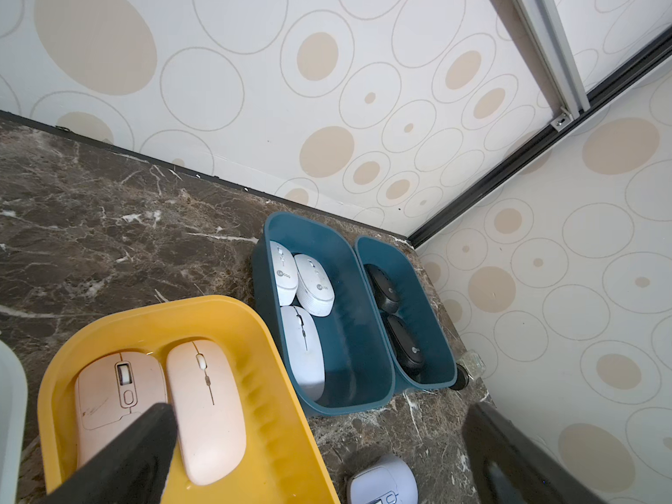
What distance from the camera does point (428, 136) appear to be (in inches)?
22.87

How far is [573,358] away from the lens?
2.017ft

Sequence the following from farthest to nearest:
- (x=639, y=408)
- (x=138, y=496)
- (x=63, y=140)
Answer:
(x=639, y=408)
(x=63, y=140)
(x=138, y=496)

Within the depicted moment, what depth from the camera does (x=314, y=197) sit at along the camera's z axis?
0.607 m

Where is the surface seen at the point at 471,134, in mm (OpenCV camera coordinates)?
(277, -225, 619)

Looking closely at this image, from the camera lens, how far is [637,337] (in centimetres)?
55.7

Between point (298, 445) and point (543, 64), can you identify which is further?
point (543, 64)

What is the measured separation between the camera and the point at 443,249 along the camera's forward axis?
0.831 meters

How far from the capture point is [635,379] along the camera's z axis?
1.812ft

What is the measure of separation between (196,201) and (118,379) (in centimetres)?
24.4

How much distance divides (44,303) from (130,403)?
117 millimetres

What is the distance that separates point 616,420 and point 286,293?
65.1 cm

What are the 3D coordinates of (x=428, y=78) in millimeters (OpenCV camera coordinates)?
(148, -261, 481)

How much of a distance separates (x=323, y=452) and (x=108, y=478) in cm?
30.7

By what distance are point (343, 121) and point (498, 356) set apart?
60.9 cm

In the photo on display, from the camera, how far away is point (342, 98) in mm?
457

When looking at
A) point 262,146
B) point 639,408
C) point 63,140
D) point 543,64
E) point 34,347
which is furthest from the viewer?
point 639,408

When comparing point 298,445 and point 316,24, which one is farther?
point 316,24

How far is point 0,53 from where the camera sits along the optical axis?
0.897 feet

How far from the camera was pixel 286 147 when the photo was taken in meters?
0.490

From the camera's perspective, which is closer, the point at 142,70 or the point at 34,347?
the point at 34,347

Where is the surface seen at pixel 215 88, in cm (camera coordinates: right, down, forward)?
(-16.1, -20.3, 37.7)

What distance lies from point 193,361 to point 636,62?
875 mm
